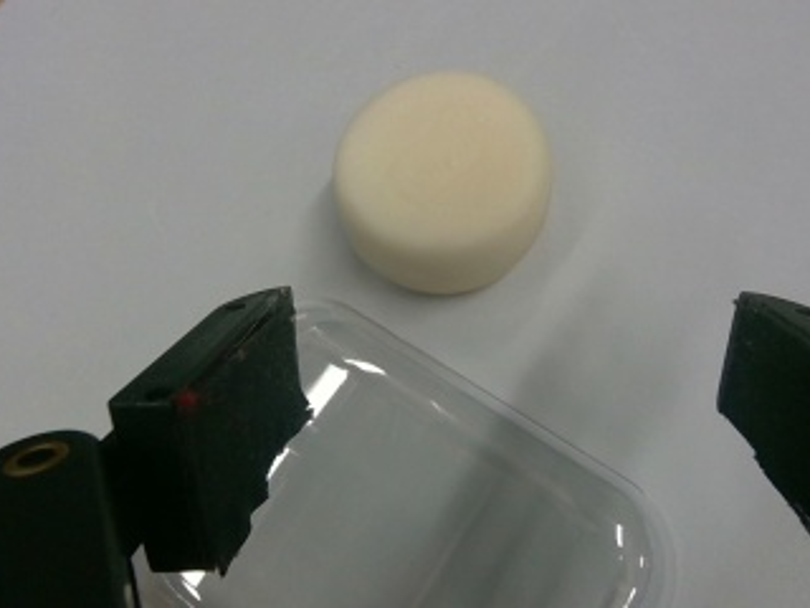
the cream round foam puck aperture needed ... 63 mm
